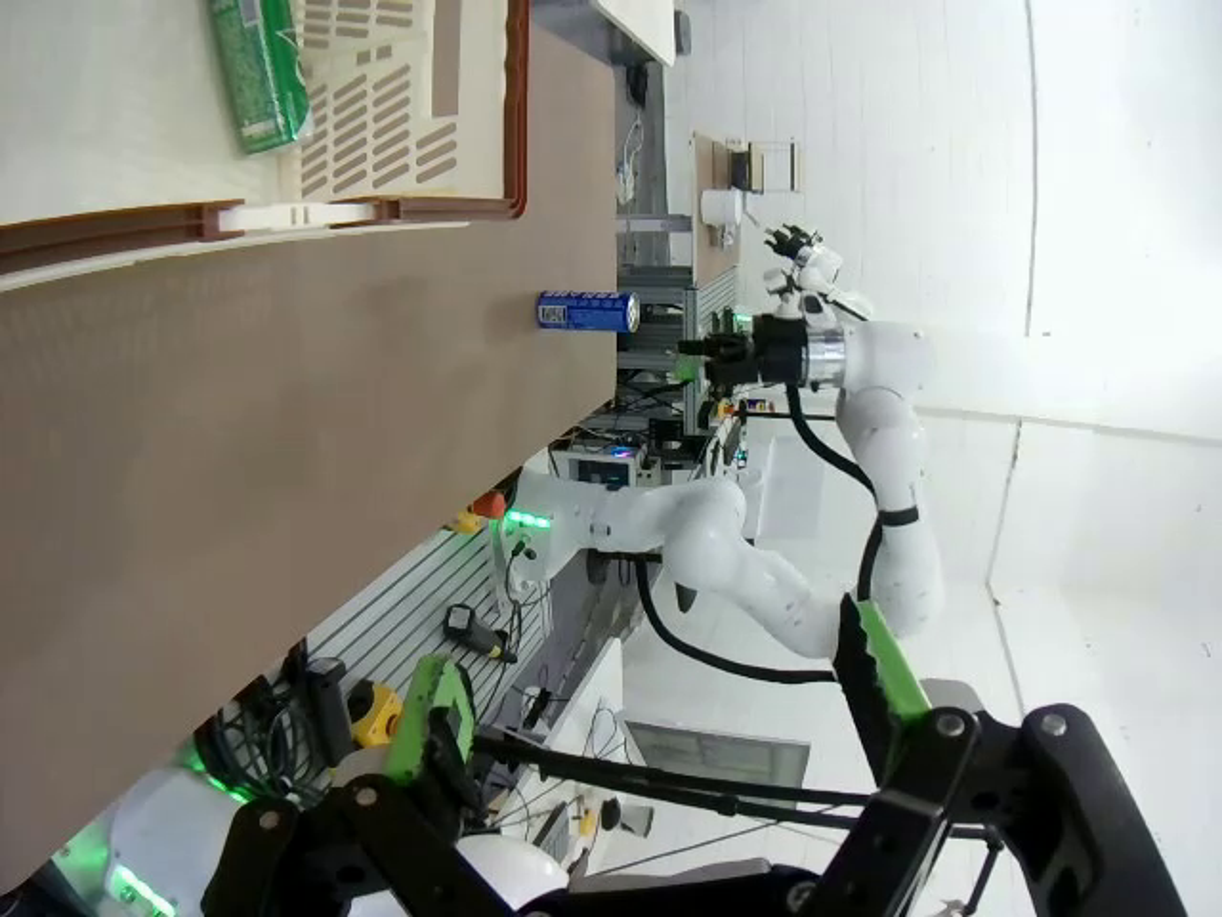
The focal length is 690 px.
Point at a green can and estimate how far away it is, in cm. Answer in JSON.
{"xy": [258, 65], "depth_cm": 35.1}
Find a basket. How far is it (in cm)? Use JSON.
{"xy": [287, 211], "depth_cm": 22.3}
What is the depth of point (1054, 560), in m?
4.355
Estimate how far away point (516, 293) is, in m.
0.848
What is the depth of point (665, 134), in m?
4.122
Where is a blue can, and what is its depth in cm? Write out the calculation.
Location: (587, 310)
Edge pixels: (537, 310), (638, 313)
Size in the image = sqrt((638 - 537)**2 + (313 - 310)**2) = 101 px
Actual size ~ 13.6 cm
Depth = focal length * actual size / size in the image = 690 * 13.6 / 101 = 92.9 cm
